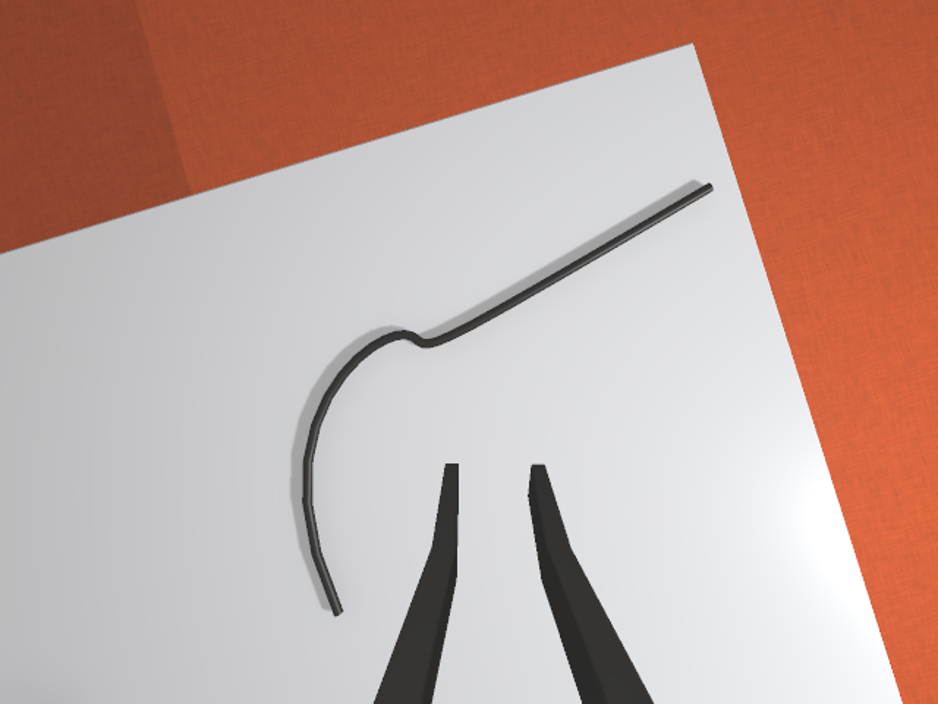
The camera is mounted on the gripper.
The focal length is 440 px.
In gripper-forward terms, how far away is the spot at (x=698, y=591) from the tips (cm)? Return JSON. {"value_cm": 8.7}
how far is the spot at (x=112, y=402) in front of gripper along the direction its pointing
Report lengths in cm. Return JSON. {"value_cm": 15.4}
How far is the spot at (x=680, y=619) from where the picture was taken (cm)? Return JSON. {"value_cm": 30.4}
